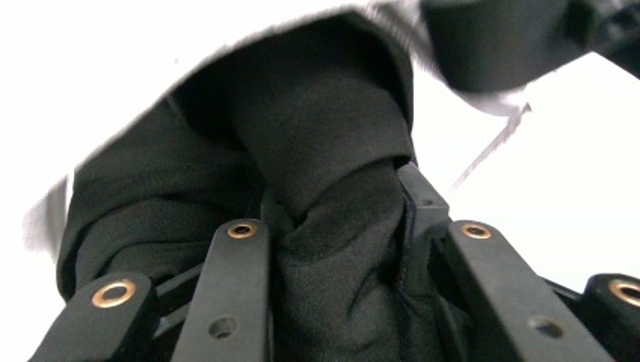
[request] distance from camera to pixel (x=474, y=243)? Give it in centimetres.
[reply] About 6.9 cm.
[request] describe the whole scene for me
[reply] Close-up wrist view of dark, folded fabric between dark gripper parts with brass-colored fittings. Some blurry white material hangs across the top, and another dark shape sits at the upper right. The background is bright white.
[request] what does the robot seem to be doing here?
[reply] It seems to be handling a piece of fabric with the gripper.
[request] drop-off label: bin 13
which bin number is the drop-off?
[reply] The drop-off is bin 13.
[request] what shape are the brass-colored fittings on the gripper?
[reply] round, ring-shaped
